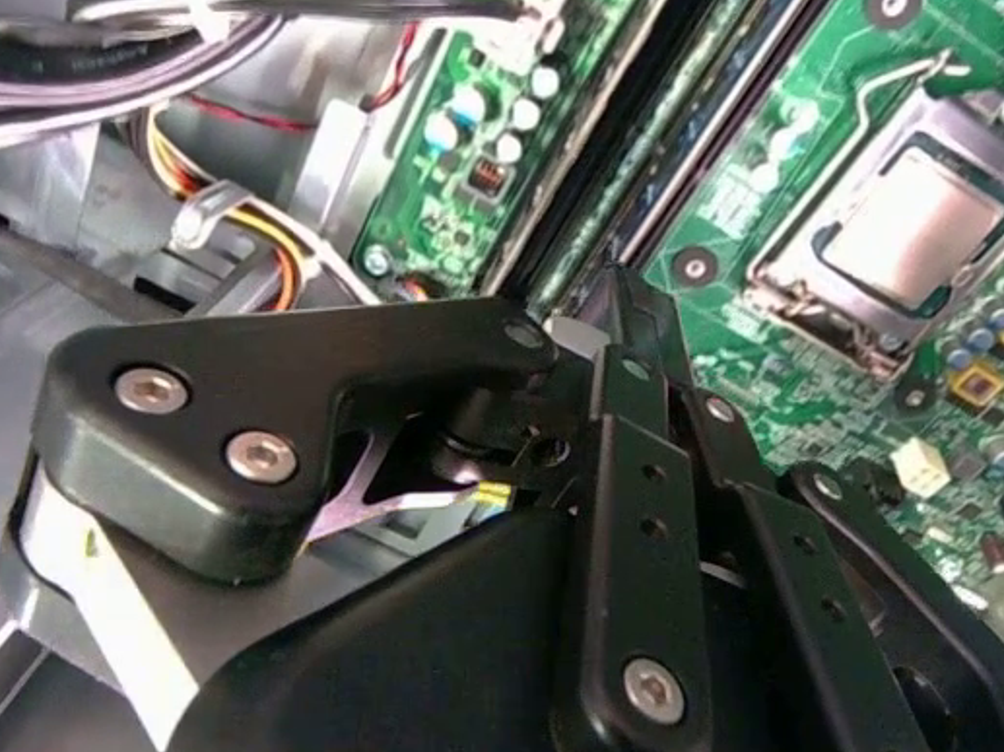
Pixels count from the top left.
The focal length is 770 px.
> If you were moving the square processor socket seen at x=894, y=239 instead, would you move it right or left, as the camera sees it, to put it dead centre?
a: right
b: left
b
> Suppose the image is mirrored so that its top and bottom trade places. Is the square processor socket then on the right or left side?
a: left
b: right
b
